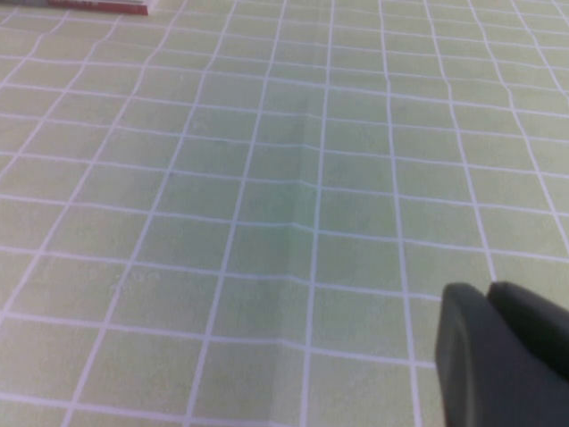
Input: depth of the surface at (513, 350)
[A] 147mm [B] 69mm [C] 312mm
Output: [B] 69mm
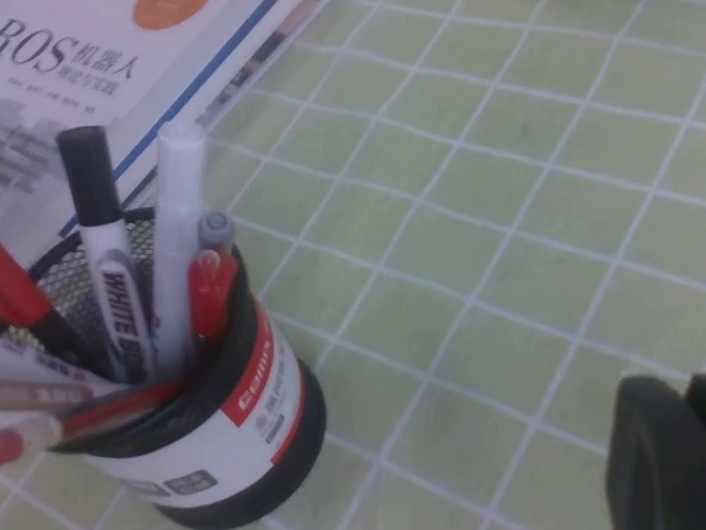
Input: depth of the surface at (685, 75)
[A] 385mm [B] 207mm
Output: [A] 385mm
